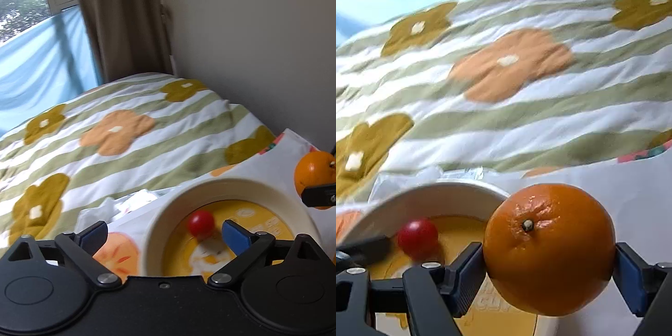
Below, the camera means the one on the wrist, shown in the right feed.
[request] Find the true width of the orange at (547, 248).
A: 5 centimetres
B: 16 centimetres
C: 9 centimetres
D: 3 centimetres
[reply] A
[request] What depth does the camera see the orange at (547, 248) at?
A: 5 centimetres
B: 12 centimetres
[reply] B
